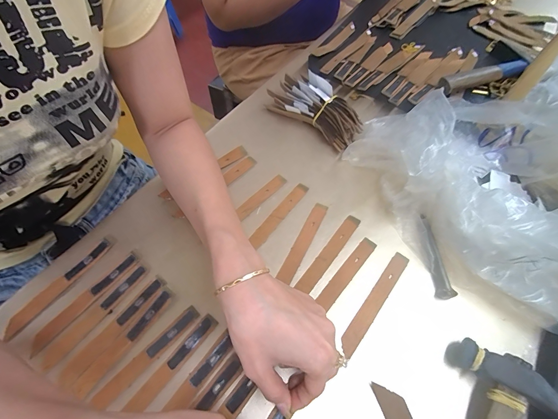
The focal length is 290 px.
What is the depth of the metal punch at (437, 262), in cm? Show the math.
Opposite edges: (420, 215), (454, 297)
Physical span ≈ 9.7 cm
Span in the image = √((454 - 420)² + (297 - 215)²) = 89 px
Depth = focal length · physical span / span in the image = 290 · 9.7 / 89 = 31.6 cm
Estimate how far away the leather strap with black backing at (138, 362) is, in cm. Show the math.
Opposite edges: (96, 405), (196, 310)
Physical span ≈ 13.1 cm
Span in the image = √((196 - 96)² + (405 - 310)²) = 138 px
Depth = focal length · physical span / span in the image = 290 · 13.1 / 138 = 27.5 cm
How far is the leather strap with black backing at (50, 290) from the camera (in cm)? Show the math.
Opposite edges: (2, 339), (111, 241)
Physical span ≈ 15.5 cm
Span in the image = √((111 - 2)² + (339 - 241)²) = 147 px
Depth = focal length · physical span / span in the image = 290 · 15.5 / 147 = 30.6 cm
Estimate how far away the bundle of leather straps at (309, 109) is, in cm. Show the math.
Opposite edges: (268, 90), (353, 141)
Physical span ≈ 13.9 cm
Span in the image = √((353 - 268)² + (141 - 90)²) = 99 px
Depth = focal length · physical span / span in the image = 290 · 13.9 / 99 = 40.7 cm
